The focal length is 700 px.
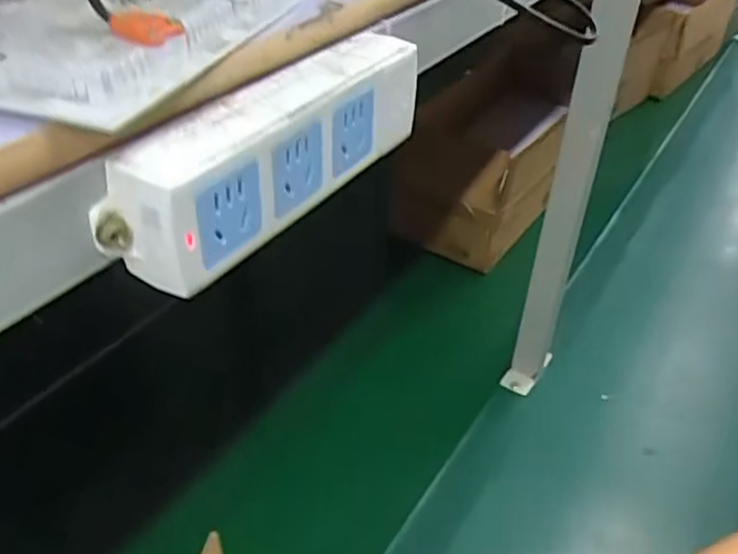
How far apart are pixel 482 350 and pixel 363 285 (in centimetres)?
31.0

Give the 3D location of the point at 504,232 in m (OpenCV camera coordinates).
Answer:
(0.235, -0.077, 1.218)

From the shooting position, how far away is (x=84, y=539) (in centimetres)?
108.1

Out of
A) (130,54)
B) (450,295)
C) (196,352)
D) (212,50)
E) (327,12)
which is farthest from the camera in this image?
(450,295)

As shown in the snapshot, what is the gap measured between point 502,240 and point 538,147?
18.7 centimetres

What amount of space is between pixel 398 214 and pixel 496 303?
0.992 feet

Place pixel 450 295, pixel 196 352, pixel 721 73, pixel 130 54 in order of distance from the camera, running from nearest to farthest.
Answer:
pixel 130 54
pixel 196 352
pixel 450 295
pixel 721 73

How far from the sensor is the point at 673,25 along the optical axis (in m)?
1.67

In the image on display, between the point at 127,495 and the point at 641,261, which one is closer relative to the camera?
the point at 127,495

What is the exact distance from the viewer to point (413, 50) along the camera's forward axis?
1.152 ft

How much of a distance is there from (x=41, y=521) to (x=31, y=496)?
43 mm

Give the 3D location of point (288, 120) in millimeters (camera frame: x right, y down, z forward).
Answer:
(-32, -62, 279)

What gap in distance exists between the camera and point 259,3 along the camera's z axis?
32.7cm

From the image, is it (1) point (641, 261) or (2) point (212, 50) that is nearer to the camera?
(2) point (212, 50)

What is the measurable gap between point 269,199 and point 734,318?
1314mm

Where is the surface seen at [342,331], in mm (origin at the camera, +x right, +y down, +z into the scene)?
(-47, 98, 1253)

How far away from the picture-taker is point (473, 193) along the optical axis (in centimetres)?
112.0

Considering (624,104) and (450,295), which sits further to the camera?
(624,104)

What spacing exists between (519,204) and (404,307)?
0.901ft

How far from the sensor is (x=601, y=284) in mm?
1212

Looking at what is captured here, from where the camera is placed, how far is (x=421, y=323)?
1293 millimetres

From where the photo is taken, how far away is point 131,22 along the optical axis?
10.42 inches

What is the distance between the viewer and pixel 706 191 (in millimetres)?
1486
